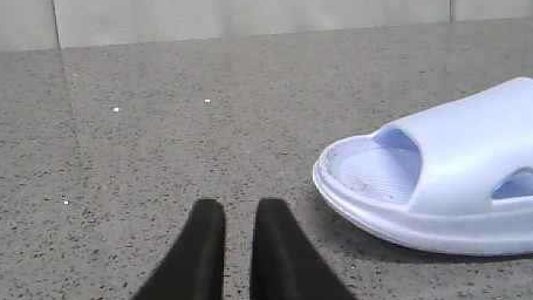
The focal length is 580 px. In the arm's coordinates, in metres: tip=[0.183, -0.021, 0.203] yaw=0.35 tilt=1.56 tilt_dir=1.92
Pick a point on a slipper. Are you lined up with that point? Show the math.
Slipper: at (475, 170)
Where the gripper would land if lowered straight down: below the image
Error right in the image ≈ 0.103 m
Error up in the image ≈ 0.128 m
Image right, in the arm's axes = (cos(yaw), sin(yaw)) = (cos(0.35), sin(0.35)) = (0.939, 0.343)
Image up, in the arm's axes = (-sin(yaw), cos(yaw)) = (-0.343, 0.939)
Move = error right × image right + error up × image up = 0.103 × (0.939, 0.343) + 0.128 × (-0.343, 0.939) = (0.053, 0.156) m
Goal = tip + move = (0.183, -0.021) + (0.053, 0.156) = (0.236, 0.135) m
Length of the move = √(0.053² + 0.156²) = 0.165 m
Lined up (within 0.02 m)? 0.165 ≥ 0.02, so no
